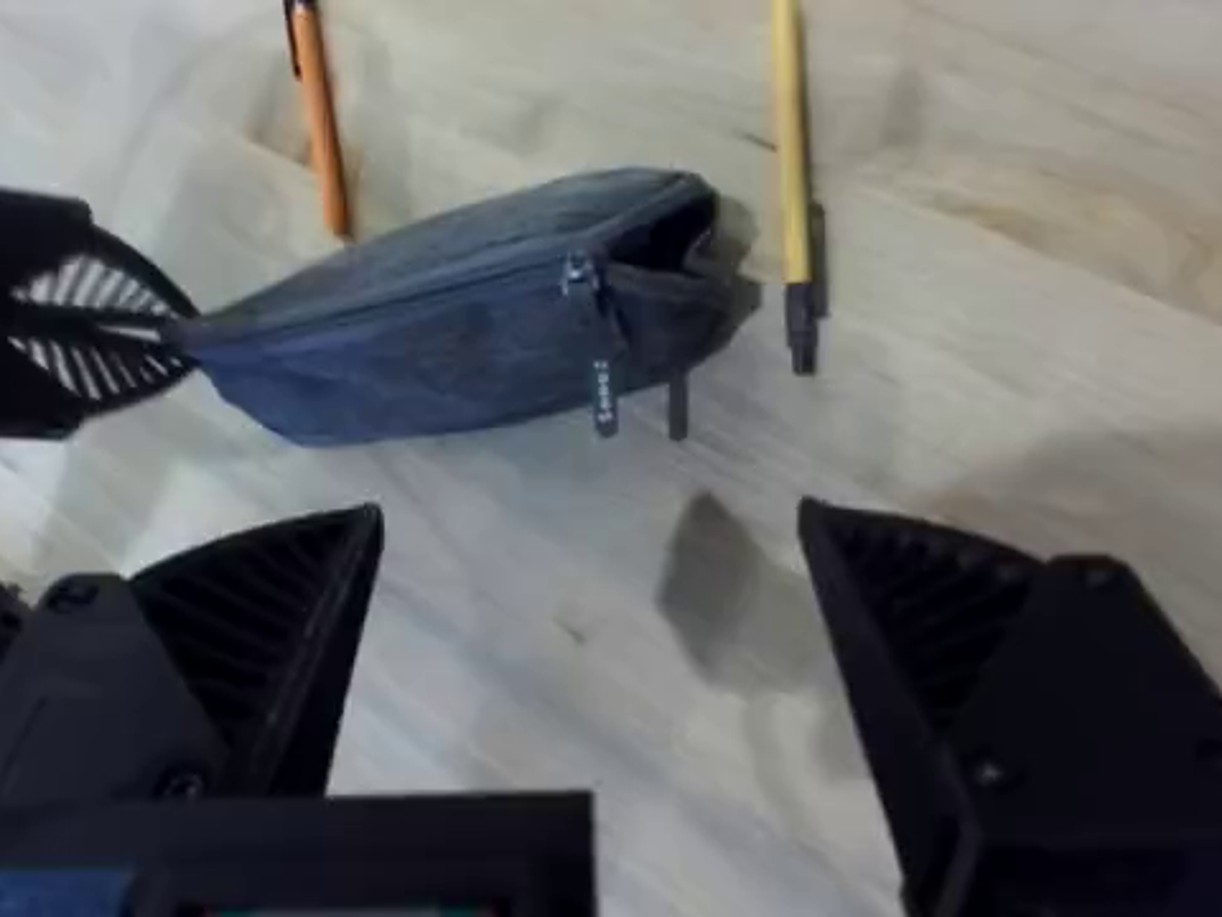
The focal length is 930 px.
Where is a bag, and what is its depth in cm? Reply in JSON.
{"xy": [548, 301], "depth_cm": 31.0}
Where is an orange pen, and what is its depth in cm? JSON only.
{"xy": [322, 126], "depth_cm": 43.9}
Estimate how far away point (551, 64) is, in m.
0.40
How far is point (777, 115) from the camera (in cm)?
35.5
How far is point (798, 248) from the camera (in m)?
0.35
